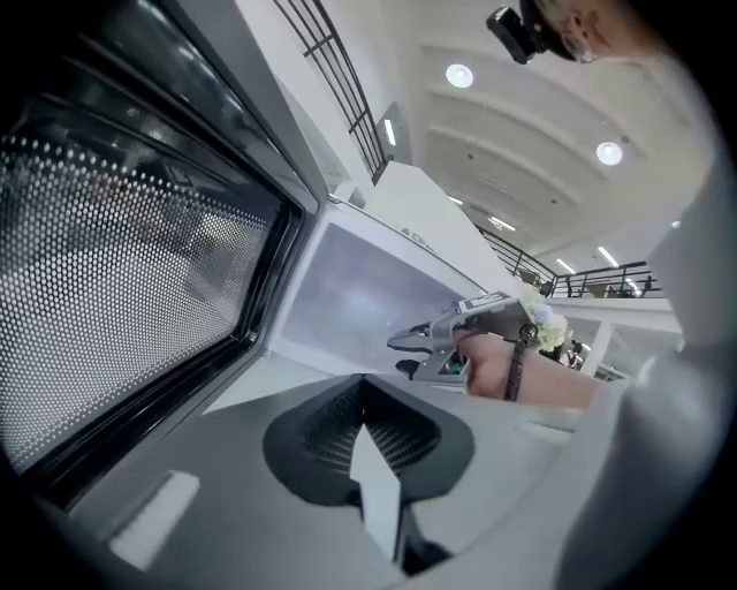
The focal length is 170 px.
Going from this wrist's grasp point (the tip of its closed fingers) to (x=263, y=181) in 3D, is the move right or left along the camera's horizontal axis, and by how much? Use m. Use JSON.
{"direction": "left", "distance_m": 0.074}

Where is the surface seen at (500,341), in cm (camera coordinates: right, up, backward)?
(13.4, -4.8, -14.5)

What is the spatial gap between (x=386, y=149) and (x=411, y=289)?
181.04 inches

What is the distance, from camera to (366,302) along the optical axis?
0.851 ft

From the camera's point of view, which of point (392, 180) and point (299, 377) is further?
point (392, 180)

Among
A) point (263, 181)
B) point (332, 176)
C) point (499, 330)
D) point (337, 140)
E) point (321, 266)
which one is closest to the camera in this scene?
point (263, 181)

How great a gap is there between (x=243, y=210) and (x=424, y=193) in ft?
12.435

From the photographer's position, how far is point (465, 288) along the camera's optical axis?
270 millimetres

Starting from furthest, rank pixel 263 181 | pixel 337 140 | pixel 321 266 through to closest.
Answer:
pixel 337 140 → pixel 321 266 → pixel 263 181

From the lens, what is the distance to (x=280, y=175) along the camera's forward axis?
0.093 metres

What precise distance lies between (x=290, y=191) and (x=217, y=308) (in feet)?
0.389

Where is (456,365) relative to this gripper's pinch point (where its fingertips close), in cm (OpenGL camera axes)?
(7.8, -1.6, -3.9)

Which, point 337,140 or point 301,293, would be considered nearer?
point 301,293

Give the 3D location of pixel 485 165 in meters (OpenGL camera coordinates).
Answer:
(2.942, 3.153, -3.229)

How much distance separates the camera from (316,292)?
0.240 m

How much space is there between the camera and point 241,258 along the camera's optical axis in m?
0.132

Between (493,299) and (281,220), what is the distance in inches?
9.62

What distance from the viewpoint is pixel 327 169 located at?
9.219 ft

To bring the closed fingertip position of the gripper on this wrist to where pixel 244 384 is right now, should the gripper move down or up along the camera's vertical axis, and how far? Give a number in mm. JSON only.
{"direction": "down", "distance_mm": 63}

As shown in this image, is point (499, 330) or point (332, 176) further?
point (332, 176)

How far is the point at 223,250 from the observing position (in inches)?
4.22

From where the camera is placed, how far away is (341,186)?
9.355ft

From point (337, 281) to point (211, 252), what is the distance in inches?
6.34

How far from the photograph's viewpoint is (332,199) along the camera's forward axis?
0.649ft

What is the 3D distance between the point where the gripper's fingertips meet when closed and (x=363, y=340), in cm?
17.0

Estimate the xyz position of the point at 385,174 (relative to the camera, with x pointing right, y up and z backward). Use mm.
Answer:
(408, 2519, -3280)

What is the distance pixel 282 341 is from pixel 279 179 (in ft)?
0.740
